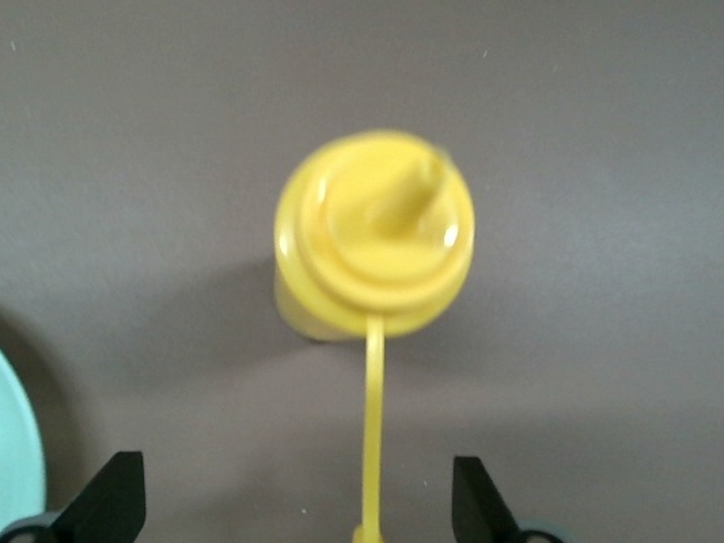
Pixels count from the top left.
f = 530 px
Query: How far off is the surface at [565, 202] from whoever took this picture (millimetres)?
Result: 279 mm
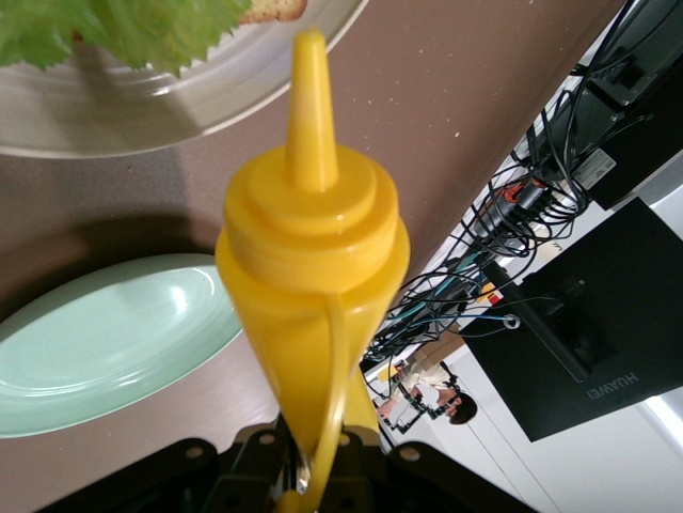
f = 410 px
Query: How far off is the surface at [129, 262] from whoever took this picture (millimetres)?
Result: 235 mm
